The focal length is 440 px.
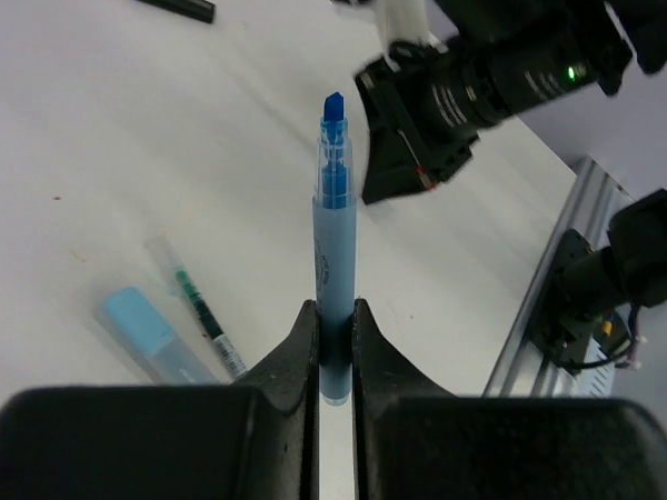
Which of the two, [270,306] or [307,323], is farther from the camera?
[270,306]

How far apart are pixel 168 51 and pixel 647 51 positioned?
0.371 meters

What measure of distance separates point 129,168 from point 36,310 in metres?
0.123

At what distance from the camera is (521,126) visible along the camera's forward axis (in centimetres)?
63.8

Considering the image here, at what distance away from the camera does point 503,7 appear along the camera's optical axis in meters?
0.213

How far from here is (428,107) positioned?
0.943 feet

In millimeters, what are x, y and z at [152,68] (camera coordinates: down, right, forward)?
(-160, -159, 385)

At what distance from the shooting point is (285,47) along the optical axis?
0.479 m

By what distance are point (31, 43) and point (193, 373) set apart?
291mm

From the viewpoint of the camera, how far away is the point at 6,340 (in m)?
0.249

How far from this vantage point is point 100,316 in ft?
0.907

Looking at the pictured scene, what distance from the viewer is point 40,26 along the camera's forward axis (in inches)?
13.98

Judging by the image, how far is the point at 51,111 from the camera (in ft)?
1.067

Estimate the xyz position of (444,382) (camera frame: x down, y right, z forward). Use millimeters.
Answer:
(113, 94, 368)

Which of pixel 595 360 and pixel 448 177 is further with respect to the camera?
pixel 595 360

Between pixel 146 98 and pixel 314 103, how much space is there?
16.6 centimetres

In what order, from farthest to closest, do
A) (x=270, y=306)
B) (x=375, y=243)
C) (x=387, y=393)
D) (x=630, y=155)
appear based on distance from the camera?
(x=630, y=155) > (x=375, y=243) > (x=270, y=306) > (x=387, y=393)

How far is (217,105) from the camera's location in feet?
1.305

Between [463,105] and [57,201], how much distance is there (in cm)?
27.7

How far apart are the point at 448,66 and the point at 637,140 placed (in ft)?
1.740

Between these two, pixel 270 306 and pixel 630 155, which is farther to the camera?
pixel 630 155

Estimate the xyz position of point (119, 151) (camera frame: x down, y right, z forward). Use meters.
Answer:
(-0.075, -0.163, 0.334)

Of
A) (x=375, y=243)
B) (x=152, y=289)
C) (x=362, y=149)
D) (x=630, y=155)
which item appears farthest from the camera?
(x=630, y=155)
